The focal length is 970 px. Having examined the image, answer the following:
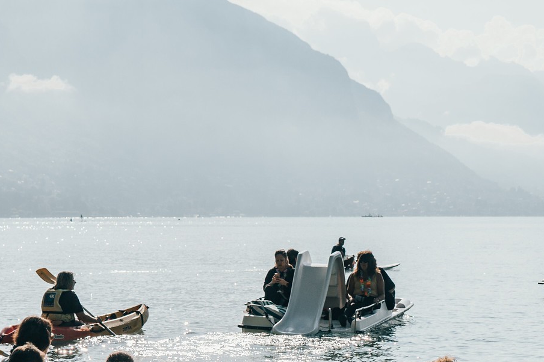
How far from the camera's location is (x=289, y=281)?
2923 cm

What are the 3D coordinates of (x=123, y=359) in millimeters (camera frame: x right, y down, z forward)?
(-1446, 1735, 9365)

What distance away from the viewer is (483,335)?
31377mm

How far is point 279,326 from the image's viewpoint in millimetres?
27794

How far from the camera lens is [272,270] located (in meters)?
30.4

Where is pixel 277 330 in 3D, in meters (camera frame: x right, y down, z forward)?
(0.15, 4.31, 27.74)

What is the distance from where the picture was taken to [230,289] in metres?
51.9

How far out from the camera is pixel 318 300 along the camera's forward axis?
1095 inches

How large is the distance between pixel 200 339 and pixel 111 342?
106 inches

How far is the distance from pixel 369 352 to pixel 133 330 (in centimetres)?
801

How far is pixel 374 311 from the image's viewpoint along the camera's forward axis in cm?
2930

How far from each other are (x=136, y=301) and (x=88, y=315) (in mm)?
19578

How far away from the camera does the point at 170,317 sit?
36524 millimetres

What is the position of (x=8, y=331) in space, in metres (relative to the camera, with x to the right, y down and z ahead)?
(-6.65, 3.80, 24.45)

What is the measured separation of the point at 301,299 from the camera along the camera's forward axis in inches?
1102
